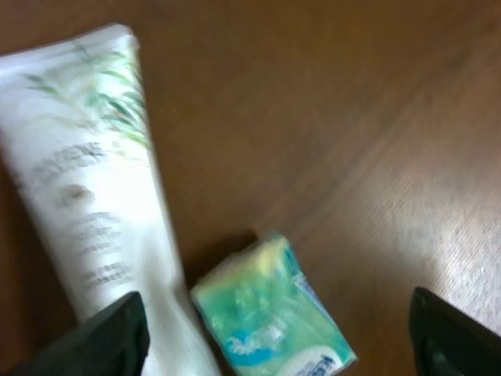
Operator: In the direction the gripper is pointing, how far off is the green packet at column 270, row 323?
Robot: about 3.3 cm
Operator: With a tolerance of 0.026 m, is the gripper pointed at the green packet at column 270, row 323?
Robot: no
